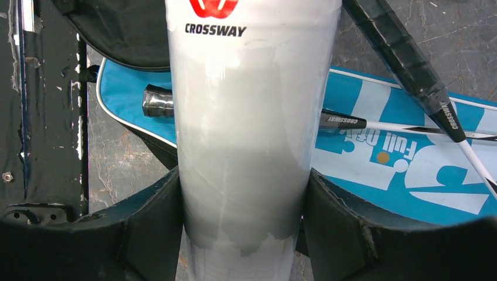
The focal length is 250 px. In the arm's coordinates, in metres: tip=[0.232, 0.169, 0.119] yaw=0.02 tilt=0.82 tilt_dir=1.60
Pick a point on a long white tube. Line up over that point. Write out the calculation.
Long white tube: at (252, 105)
Going straight down, the gripper lands at: (244, 169)
Gap right in the picture ≈ 0.005 m
Gap up in the picture ≈ 0.032 m
Picture right, in the arm's axes = (cos(yaw), sin(yaw)) = (cos(0.02), sin(0.02)) = (1.000, 0.020)
Picture up, in the arm's axes = (-sin(yaw), cos(yaw)) = (-0.020, 1.000)
Move = gap right × picture right + gap up × picture up = 0.005 × (1.000, 0.020) + 0.032 × (-0.020, 1.000) = (0.004, 0.032) m
New position = tip + move = (0.232, 0.169) + (0.004, 0.032) = (0.236, 0.201) m
Distance to move = √(0.004² + 0.032²) = 0.032 m
Lined up before moving (within 0.02 m)? 0.032 ≥ 0.02, so no
